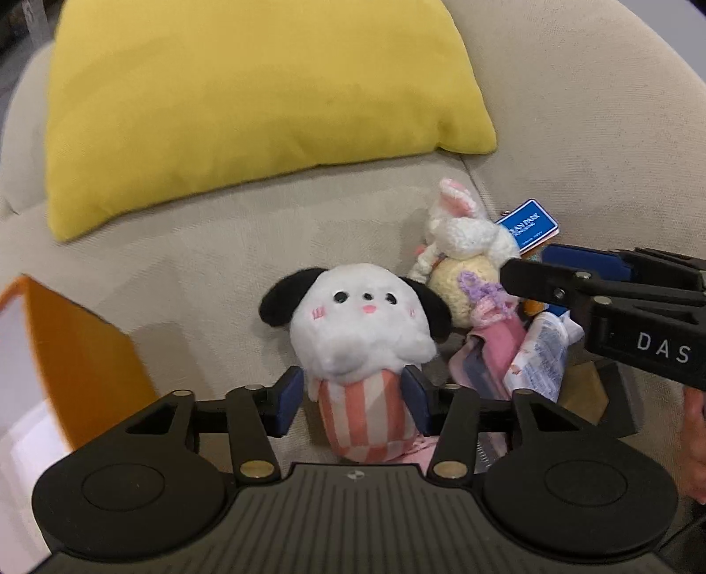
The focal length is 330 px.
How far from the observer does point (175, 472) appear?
5.2 cm

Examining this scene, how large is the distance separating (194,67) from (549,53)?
0.317 meters

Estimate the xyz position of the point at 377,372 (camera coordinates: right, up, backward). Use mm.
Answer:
(11, -39, -150)

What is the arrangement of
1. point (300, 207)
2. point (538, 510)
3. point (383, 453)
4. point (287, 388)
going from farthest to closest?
point (300, 207)
point (383, 453)
point (287, 388)
point (538, 510)

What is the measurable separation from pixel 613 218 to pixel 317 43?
0.902 feet

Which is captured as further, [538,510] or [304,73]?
[304,73]

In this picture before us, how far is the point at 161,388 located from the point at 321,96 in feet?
0.736

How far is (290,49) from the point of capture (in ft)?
0.581

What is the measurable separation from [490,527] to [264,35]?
26.4 cm

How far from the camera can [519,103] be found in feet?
0.852

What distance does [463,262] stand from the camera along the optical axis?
0.670ft

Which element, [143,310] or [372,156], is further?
[372,156]

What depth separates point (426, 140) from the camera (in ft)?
0.844

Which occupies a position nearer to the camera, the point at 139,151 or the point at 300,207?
the point at 139,151

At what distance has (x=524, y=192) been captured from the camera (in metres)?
0.280

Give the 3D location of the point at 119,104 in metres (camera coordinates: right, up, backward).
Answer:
(-0.158, 0.124, -0.151)

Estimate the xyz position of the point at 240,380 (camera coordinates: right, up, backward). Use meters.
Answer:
(-0.073, -0.058, -0.195)

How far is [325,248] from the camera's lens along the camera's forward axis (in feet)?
0.782

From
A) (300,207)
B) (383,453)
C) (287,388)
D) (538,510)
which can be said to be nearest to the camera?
(538,510)

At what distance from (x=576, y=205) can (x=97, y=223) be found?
0.402 meters

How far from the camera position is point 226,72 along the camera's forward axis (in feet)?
0.553

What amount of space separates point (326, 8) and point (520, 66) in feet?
0.671

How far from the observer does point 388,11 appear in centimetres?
19.0
